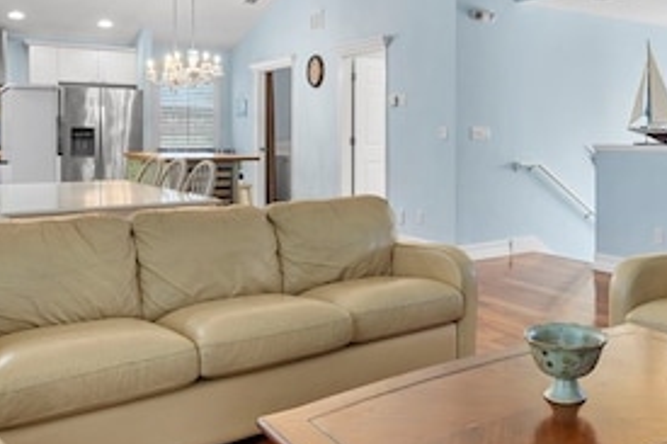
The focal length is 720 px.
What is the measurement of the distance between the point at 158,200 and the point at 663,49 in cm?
601

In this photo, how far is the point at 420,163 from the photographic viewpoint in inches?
265

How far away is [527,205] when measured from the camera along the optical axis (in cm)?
669

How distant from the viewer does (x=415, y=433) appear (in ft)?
5.44

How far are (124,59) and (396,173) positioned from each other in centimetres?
536

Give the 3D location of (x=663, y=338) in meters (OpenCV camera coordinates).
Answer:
(1.07, 0.38, 2.22)

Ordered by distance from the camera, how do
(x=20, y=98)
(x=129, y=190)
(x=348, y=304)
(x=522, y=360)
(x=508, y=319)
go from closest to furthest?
(x=522, y=360) < (x=348, y=304) < (x=508, y=319) < (x=129, y=190) < (x=20, y=98)

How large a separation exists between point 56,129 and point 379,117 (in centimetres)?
451

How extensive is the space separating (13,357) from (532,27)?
5.44 m

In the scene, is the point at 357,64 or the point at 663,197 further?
the point at 357,64

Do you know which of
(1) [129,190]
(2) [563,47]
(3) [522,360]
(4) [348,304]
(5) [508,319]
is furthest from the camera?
(2) [563,47]

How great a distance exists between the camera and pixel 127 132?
1053 centimetres

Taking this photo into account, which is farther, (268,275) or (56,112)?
(56,112)

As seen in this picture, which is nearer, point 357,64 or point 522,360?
point 522,360

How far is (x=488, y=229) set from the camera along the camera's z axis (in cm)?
648

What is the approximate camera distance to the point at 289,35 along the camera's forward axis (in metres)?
9.12

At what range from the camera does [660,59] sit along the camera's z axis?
7.70 m

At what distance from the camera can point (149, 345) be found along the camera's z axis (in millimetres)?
2616

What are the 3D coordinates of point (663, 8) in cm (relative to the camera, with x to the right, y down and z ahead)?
(326, -212, 653)

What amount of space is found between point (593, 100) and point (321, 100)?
3.13 m

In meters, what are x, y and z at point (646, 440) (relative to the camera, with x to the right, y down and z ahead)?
(0.68, 0.48, 1.52)

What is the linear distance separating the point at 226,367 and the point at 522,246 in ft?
14.9

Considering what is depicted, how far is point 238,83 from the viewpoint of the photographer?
10971 mm
